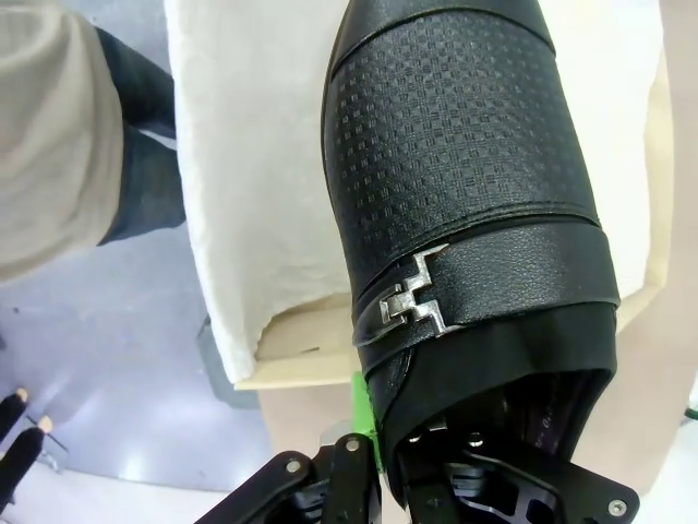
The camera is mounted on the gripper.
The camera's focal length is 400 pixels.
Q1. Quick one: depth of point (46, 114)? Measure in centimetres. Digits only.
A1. 29

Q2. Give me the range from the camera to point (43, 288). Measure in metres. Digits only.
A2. 1.39

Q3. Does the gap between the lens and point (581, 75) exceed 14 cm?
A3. Yes

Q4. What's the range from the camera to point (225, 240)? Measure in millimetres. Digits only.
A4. 244

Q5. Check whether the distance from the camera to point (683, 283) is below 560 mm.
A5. Yes

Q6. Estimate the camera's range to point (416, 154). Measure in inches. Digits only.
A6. 4

